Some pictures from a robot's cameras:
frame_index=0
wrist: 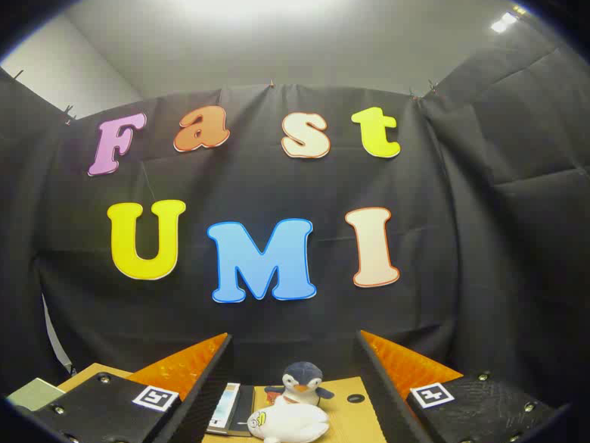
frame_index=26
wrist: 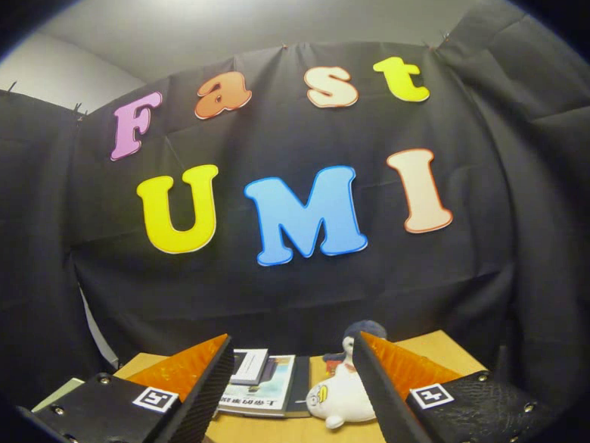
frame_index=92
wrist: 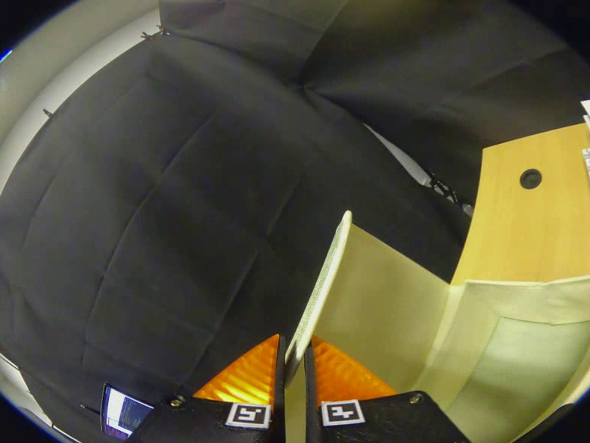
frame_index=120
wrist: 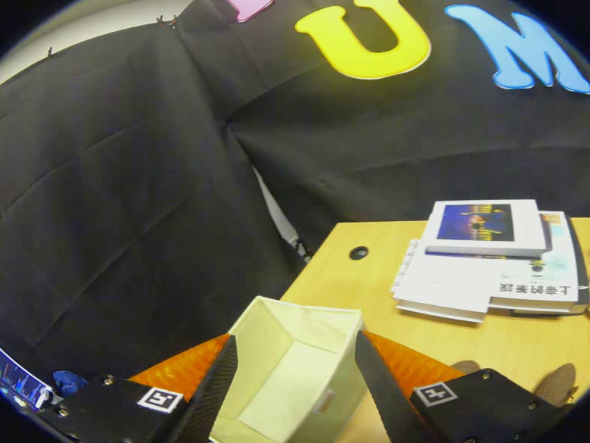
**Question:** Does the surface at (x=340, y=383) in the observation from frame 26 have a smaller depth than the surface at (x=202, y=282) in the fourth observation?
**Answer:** yes

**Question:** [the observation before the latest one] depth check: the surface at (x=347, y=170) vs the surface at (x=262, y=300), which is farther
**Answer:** the surface at (x=347, y=170)

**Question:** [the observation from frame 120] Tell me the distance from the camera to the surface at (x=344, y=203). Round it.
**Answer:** about 82 cm

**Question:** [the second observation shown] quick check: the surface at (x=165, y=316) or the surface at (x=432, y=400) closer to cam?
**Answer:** the surface at (x=432, y=400)

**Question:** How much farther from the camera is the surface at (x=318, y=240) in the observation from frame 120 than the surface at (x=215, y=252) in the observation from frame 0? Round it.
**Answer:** 29 cm

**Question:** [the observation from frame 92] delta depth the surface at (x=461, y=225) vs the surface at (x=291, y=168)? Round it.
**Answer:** about 20 cm

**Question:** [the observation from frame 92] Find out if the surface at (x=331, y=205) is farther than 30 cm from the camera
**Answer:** yes

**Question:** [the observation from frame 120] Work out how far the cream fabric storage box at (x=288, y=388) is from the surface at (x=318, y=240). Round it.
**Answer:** about 78 cm

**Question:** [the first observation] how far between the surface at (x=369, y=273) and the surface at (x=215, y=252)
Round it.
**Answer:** about 52 cm

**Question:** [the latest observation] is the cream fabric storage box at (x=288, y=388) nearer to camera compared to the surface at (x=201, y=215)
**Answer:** yes

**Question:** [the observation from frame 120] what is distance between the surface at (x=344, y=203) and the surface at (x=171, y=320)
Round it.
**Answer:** about 75 cm

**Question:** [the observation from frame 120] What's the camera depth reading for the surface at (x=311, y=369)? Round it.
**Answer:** about 38 cm

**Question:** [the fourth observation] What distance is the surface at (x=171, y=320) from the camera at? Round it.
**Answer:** about 71 cm

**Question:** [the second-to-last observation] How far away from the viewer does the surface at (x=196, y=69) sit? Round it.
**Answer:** about 59 cm

